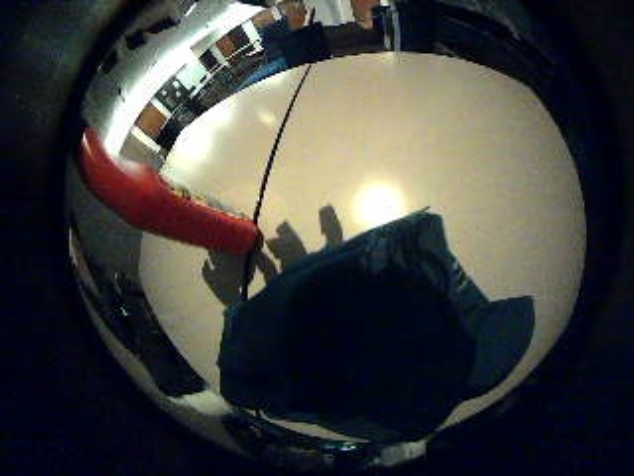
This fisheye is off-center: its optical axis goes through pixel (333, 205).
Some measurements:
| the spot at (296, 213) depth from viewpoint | 174 mm. |
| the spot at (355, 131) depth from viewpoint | 207 mm. |
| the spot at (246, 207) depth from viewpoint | 195 mm. |
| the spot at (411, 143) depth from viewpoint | 179 mm. |
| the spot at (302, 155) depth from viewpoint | 209 mm. |
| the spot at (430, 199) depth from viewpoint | 146 mm. |
